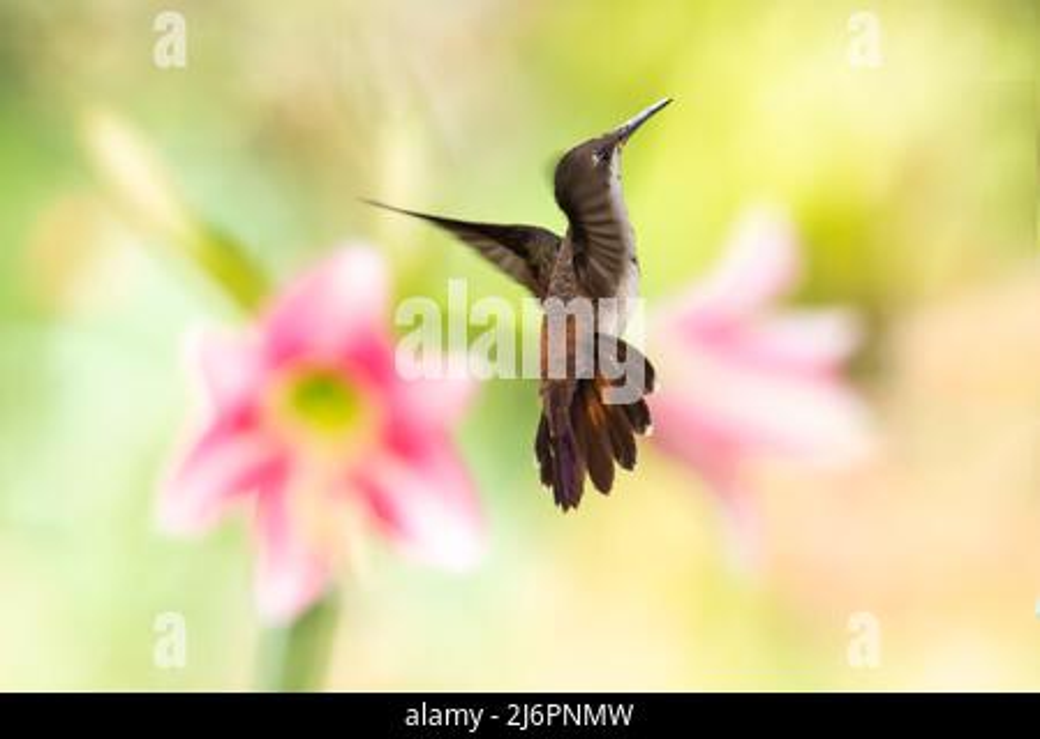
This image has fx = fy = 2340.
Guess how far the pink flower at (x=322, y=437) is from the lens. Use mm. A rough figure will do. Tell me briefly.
I'd say 632 mm.
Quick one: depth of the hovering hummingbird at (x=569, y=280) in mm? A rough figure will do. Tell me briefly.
I'd say 494 mm.
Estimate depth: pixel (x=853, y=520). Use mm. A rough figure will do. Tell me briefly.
About 661 mm.
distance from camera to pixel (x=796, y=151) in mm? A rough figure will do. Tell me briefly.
Somewhere near 649 mm.
